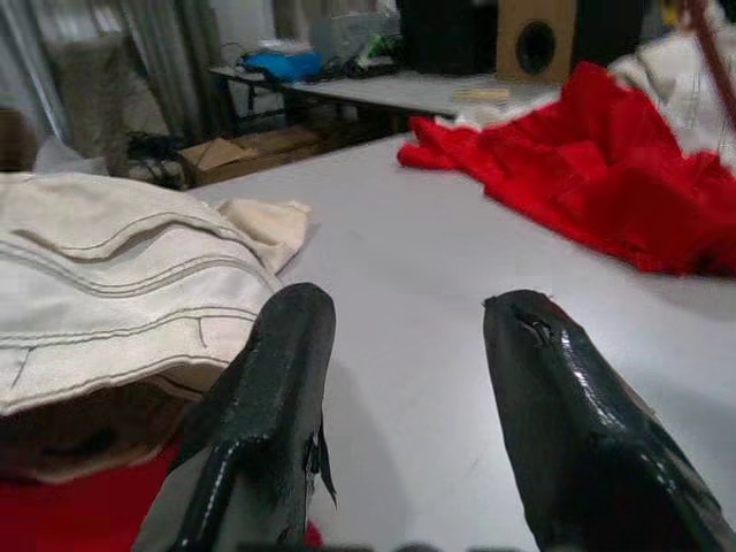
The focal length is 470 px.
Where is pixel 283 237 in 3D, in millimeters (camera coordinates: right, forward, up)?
(-82, 437, 35)

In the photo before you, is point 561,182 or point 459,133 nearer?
point 561,182

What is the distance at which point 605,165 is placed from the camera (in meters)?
0.48

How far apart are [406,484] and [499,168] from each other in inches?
17.74

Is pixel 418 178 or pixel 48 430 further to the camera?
pixel 418 178

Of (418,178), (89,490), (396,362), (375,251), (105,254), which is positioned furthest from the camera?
(418,178)

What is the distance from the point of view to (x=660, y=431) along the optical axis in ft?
0.20

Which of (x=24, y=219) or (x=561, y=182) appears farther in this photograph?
(x=561, y=182)

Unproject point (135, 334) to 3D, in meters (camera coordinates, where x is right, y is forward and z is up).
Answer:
(-0.086, 0.171, -0.021)

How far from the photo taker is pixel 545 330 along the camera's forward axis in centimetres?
7.8

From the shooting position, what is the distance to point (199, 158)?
4.308 feet

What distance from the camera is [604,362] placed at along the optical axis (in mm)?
71

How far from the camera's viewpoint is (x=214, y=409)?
0.06 m

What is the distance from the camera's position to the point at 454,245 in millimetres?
426

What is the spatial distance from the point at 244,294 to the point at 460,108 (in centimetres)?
79.9

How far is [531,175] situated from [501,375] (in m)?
0.47

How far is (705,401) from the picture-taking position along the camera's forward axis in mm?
248

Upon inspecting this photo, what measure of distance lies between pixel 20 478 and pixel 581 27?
1.14 meters

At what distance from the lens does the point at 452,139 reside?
67.2 centimetres

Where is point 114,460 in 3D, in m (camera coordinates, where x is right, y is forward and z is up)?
(-0.108, 0.197, -0.078)

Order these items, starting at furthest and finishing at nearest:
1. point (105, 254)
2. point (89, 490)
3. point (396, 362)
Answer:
point (396, 362)
point (105, 254)
point (89, 490)

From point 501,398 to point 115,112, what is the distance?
4.197 feet
